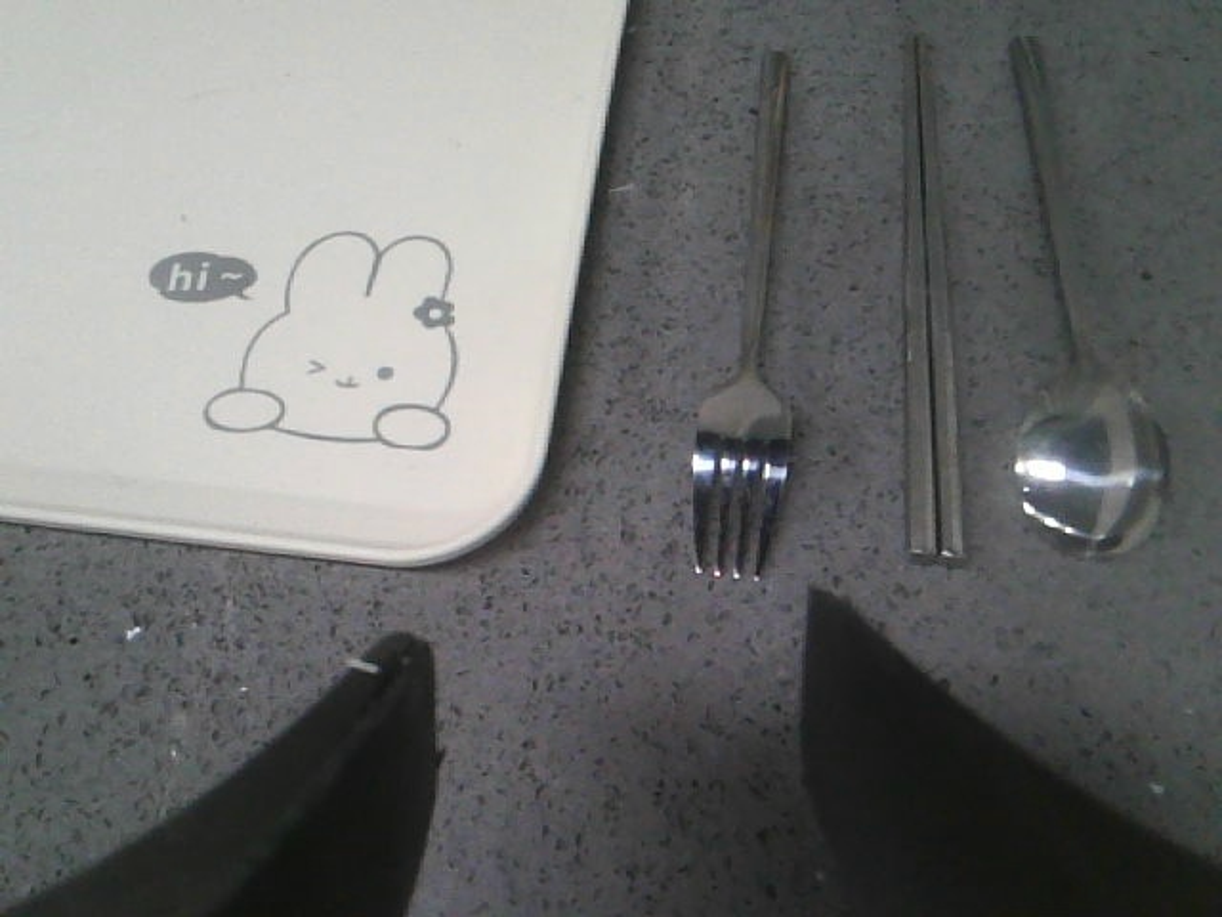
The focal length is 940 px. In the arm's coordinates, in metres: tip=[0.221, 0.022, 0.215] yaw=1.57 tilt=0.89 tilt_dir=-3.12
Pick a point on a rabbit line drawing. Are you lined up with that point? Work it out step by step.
Rabbit line drawing: pixel (354, 363)
Going straight down, the gripper lands at: (645, 825)
Error right in the picture ≈ -0.078 m
Error up in the picture ≈ 0.121 m
Picture right, in the arm's axes = (cos(yaw), sin(yaw)) = (cos(1.57), sin(1.57)) = (0.001, 1.000)
Picture up, in the arm's axes = (-sin(yaw), cos(yaw)) = (-1.000, 0.001)
Move = error right · picture right + error up · picture up = -0.078 · (0.001, 1.000) + 0.121 · (-1.000, 0.001) = (-0.121, -0.078) m
Target = tip + move = (0.221, 0.022) + (-0.121, -0.078) = (0.100, -0.056) m
Length of the move = √((-0.121)² + (-0.078)²) = 0.144 m
Lined up (within 0.02 m)? 0.144 ≥ 0.02, so no
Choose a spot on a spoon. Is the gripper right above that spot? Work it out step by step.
Spoon: pixel (1093, 444)
Going straight down, the gripper lands at: (645, 825)
Error right in the picture ≈ 0.118 m
Error up in the picture ≈ 0.088 m
Picture right, in the arm's axes = (cos(yaw), sin(yaw)) = (cos(1.57), sin(1.57)) = (0.001, 1.000)
Picture up, in the arm's axes = (-sin(yaw), cos(yaw)) = (-1.000, 0.001)
Move = error right · picture right + error up · picture up = 0.118 · (0.001, 1.000) + 0.088 · (-1.000, 0.001) = (-0.088, 0.118) m
Target = tip + move = (0.221, 0.022) + (-0.088, 0.118) = (0.133, 0.140) m
Length of the move = √((-0.088)² + 0.118²) = 0.147 m
Lined up (within 0.02 m)? 0.147 ≥ 0.02, so no
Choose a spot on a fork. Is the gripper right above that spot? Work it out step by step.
Fork: pixel (745, 425)
Going straight down, the gripper lands at: (645, 825)
Error right in the picture ≈ 0.030 m
Error up in the picture ≈ 0.095 m
Picture right, in the arm's axes = (cos(yaw), sin(yaw)) = (cos(1.57), sin(1.57)) = (0.001, 1.000)
Picture up, in the arm's axes = (-sin(yaw), cos(yaw)) = (-1.000, 0.001)
Move = error right · picture right + error up · picture up = 0.030 · (0.001, 1.000) + 0.095 · (-1.000, 0.001) = (-0.095, 0.030) m
Target = tip + move = (0.221, 0.022) + (-0.095, 0.030) = (0.126, 0.052) m
Length of the move = √((-0.095)² + 0.030²) = 0.100 m
Lined up (within 0.02 m)? 0.100 ≥ 0.02, so no
